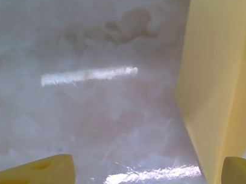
Looking at the image, how far left or right of the fingertips is the paper plane at pixel x=241, y=55?
right by 0.080 metres
